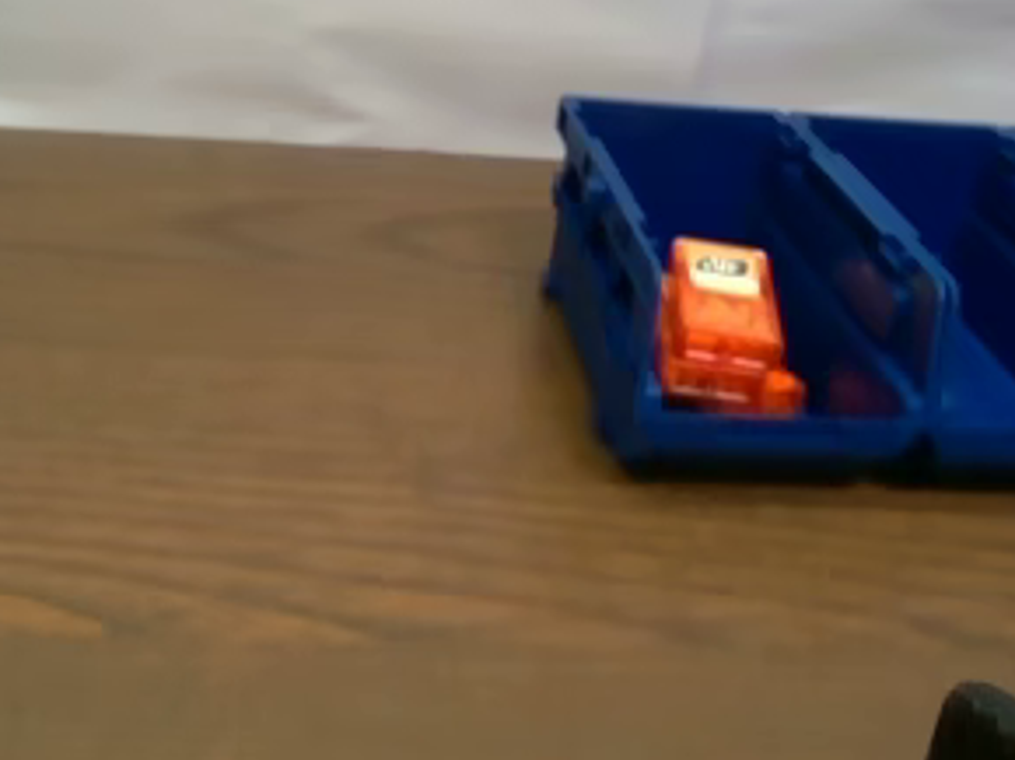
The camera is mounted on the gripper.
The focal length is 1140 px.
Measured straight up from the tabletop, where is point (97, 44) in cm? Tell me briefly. It's 4.8 centimeters up.
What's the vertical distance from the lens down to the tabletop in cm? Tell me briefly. The camera is at 24.9 centimeters.
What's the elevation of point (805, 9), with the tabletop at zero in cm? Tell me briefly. It's 9.2 centimeters up.
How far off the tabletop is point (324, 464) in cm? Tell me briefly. It's 0.0 centimeters up.
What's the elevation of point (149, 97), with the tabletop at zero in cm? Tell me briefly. It's 2.1 centimeters up.
